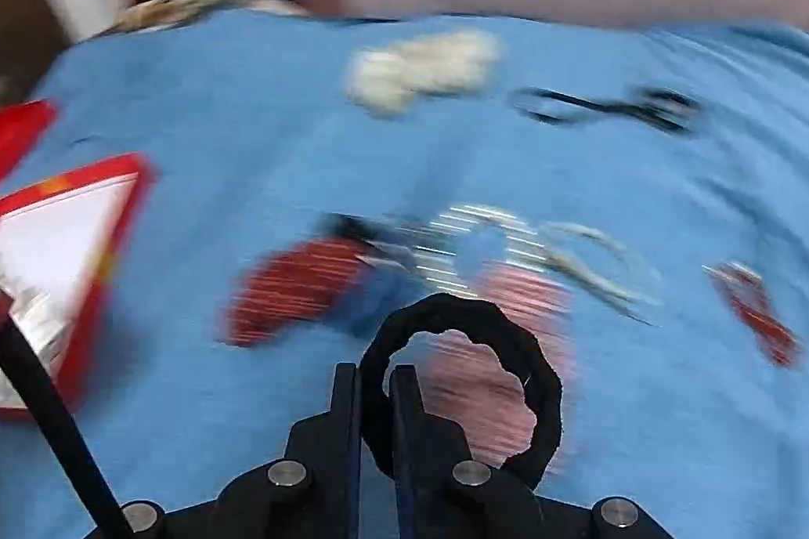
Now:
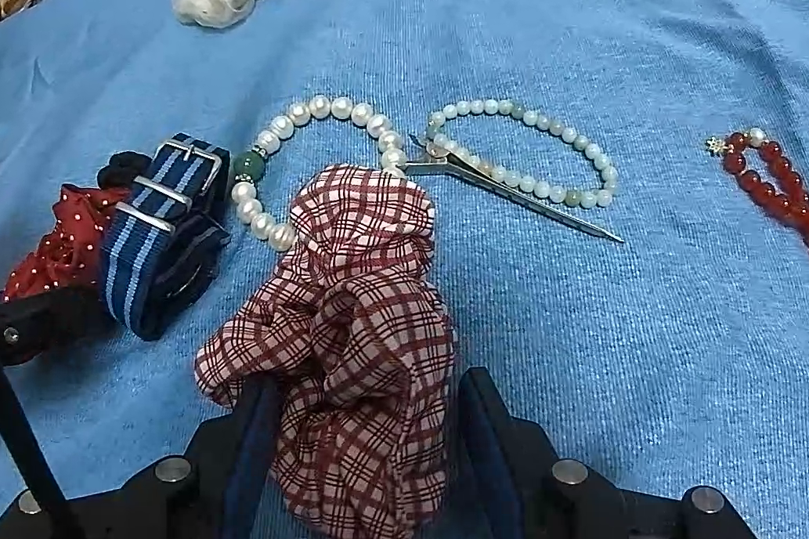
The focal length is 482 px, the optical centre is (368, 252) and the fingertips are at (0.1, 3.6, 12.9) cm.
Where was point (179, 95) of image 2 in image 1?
[357, 167]
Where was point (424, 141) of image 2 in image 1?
[543, 246]
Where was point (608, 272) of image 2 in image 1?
[639, 343]
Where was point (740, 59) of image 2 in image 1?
[746, 214]
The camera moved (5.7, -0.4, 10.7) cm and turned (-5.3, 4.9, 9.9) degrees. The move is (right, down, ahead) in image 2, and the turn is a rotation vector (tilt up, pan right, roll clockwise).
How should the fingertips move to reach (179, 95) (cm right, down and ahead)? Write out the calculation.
Match in image 1: (357, 167)
Lens distortion: too large to triangulate
Depth by eye ≈ 24.8 cm
Right of the camera ≈ -10.7 cm
Down from the camera ≈ -8.9 cm
From the fingertips = (right, down, depth) - fingertips = (-10.7, -8.9, 24.8) - (0.1, 3.6, 12.9) = (-10.8, -12.5, 11.9) cm
Is that point where the fingertips would close? no
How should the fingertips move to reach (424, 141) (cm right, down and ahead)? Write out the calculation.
Match in image 1: (543, 246)
Lens distortion: too large to triangulate
Depth by eye ≈ 17.9 cm
Right of the camera = (x - centre x) × depth / focal length = (424 - 368) × 17.9 / 482 = 2.1 cm
Down from the camera = (y - centre y) × depth / focal length = (141 - 252) × 17.9 / 482 = -4.1 cm
From the fingertips = (right, down, depth) - fingertips = (2.1, -4.1, 17.9) - (0.1, 3.6, 12.9) = (2.0, -7.7, 5.0) cm
Is that point where the fingertips would close? no
